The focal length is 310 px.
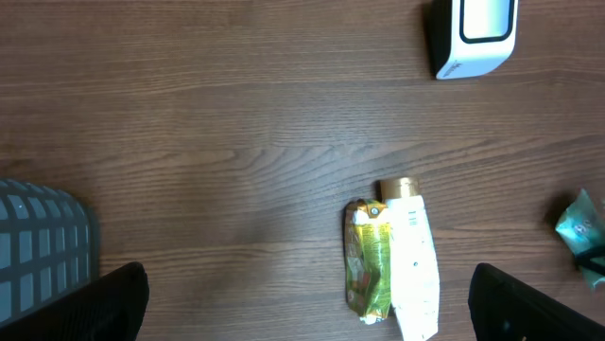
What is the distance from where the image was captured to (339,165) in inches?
16.38

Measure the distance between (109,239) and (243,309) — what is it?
18.9cm

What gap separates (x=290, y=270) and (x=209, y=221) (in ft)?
0.401

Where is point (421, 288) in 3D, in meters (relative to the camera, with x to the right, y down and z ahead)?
(0.144, 0.144, 0.376)

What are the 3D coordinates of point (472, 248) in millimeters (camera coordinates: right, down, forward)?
(233, 107, 423)

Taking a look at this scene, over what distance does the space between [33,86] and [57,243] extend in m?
0.229

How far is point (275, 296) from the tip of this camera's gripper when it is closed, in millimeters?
325

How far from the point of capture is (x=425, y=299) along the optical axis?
37.7 centimetres

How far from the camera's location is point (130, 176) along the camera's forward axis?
0.390 metres

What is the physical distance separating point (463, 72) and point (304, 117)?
0.755 feet

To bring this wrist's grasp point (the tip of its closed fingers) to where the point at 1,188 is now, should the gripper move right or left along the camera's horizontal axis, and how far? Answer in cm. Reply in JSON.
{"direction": "left", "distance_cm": 24.1}

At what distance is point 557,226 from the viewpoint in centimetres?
41.6

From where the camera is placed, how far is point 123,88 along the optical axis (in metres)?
0.399

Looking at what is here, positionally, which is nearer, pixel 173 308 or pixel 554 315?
pixel 554 315

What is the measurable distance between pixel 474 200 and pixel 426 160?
0.088 meters

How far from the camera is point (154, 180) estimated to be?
0.392 metres

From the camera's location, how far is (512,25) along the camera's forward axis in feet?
1.252

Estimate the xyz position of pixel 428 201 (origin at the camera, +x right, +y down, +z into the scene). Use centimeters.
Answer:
(17.2, 4.1, 42.3)

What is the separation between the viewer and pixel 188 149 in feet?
1.310

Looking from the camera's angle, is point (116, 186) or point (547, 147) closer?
point (116, 186)

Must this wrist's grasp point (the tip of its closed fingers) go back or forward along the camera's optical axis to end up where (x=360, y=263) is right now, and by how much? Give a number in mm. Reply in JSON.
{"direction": "forward", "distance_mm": 282}

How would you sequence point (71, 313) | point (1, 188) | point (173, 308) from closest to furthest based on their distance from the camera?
point (71, 313), point (1, 188), point (173, 308)

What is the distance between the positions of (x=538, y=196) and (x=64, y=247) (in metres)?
0.596

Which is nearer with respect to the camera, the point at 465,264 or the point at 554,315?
the point at 554,315

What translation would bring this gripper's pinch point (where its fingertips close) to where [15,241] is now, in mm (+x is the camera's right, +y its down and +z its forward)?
(-223, 20, 141)

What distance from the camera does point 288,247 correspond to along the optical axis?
400 mm

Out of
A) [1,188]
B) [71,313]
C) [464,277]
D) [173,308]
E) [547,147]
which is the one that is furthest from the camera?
[547,147]
